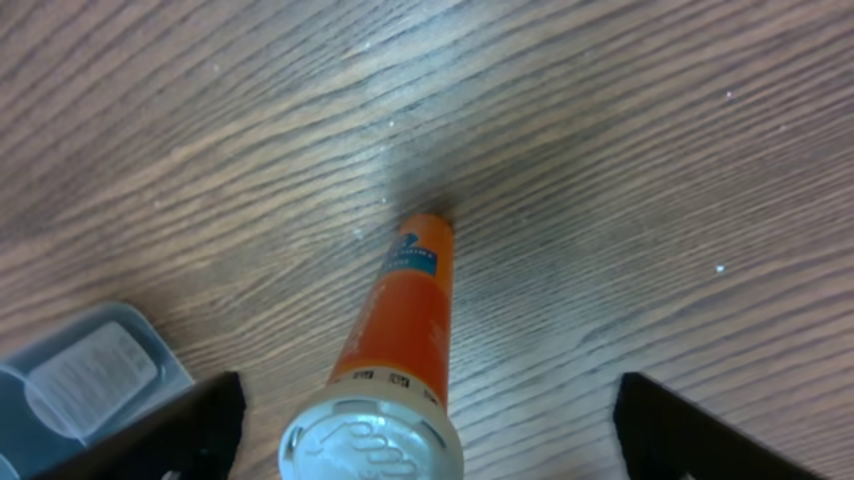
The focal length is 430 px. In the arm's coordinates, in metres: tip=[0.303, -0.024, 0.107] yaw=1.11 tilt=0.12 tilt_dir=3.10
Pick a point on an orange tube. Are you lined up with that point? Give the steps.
Orange tube: at (398, 340)
Where the gripper would land: (422, 397)
Error right in the picture ~ -0.006 m
Error up in the picture ~ 0.009 m
Picture right, in the arm's axes = (cos(yaw), sin(yaw)) = (cos(1.11), sin(1.11)) = (0.445, 0.896)
Picture up, in the arm's axes = (-sin(yaw), cos(yaw)) = (-0.896, 0.445)
Move = error right * picture right + error up * picture up = -0.006 * (0.445, 0.896) + 0.009 * (-0.896, 0.445) = (-0.011, -0.001) m
Goal = tip + move = (0.303, -0.024) + (-0.011, -0.001) = (0.292, -0.025) m
Length of the move = sqrt((-0.011)**2 + (-0.001)**2) = 0.011 m
Lined up (within 0.02 m)? 0.011 < 0.02, so yes
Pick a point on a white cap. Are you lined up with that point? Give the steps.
White cap: at (368, 432)
Where the gripper would land: (422, 397)
Error right in the picture ~ -0.008 m
Error up in the picture ~ 0.006 m, ignoring height (the point only appears below the landing spot because of the viewpoint)
Picture right, in the arm's axes = (cos(yaw), sin(yaw)) = (cos(1.11), sin(1.11)) = (0.445, 0.896)
Picture up, in the arm's axes = (-sin(yaw), cos(yaw)) = (-0.896, 0.445)
Move = error right * picture right + error up * picture up = -0.008 * (0.445, 0.896) + 0.006 * (-0.896, 0.445) = (-0.009, -0.004) m
Goal = tip + move = (0.303, -0.024) + (-0.009, -0.004) = (0.294, -0.028) m
Length of the move = sqrt((-0.009)**2 + (-0.004)**2) = 0.010 m
Lined up (within 0.02 m)? 0.010 < 0.02, so yes
